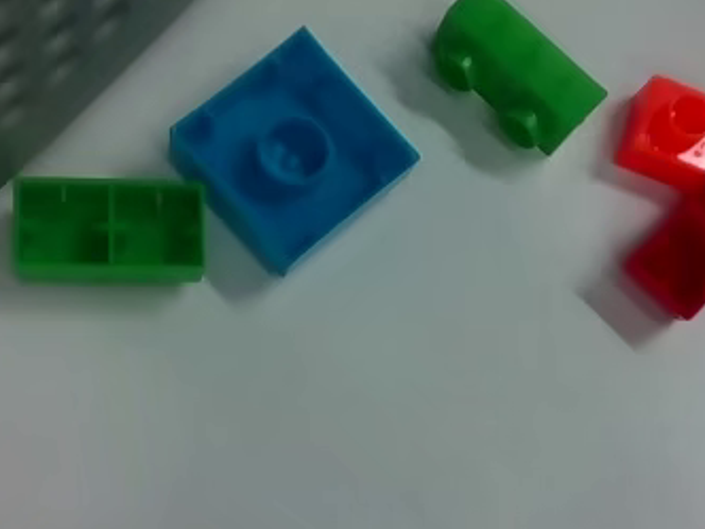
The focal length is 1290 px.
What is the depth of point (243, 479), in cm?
22.4
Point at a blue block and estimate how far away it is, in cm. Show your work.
Position in the image: (294, 149)
Endpoints: (217, 214), (358, 88)
Size in pixels = sqrt((358 - 217)^2 + (214 - 88)^2) = 189 px
Actual size ≈ 3.4 cm
Depth = focal length * actual size / size in pixels = 1290 * 3.4 / 189 = 23.2 cm
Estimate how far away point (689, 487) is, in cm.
23.6
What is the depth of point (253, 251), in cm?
23.1
